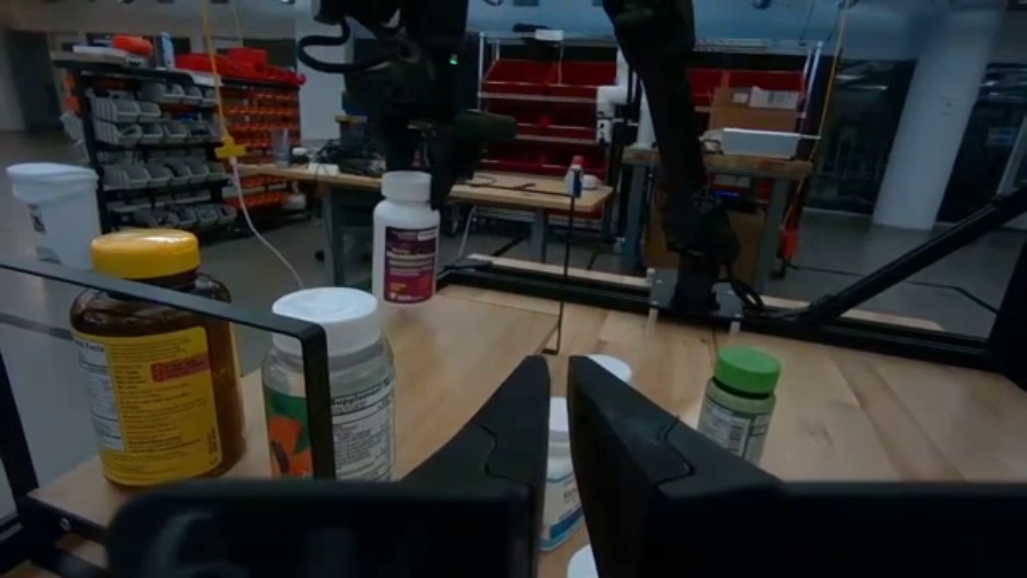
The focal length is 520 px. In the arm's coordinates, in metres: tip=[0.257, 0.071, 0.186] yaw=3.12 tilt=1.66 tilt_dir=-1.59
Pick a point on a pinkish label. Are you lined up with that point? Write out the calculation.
Pinkish label: at (406, 238)
Spot straight below the gripper: below the picture
Gap right in the picture ~ -0.120 m
Gap up in the picture ~ 0.427 m
Picture right, in the arm's axes = (cos(yaw), sin(yaw)) = (cos(3.12), sin(3.12)) = (-1.000, 0.022)
Picture up, in the arm's axes = (-sin(yaw), cos(yaw)) = (-0.022, -1.000)
Move = gap right * picture right + gap up * picture up = -0.120 * (-1.000, 0.022) + 0.427 * (-0.022, -1.000) = (0.111, -0.430) m
New position = tip + move = (0.257, 0.071) + (0.111, -0.430) = (0.368, -0.359) m
Length of the move = sqrt(0.111**2 + (-0.430)**2) = 0.444 m
Lined up (within 0.02 m)? 0.444 >= 0.02, so no
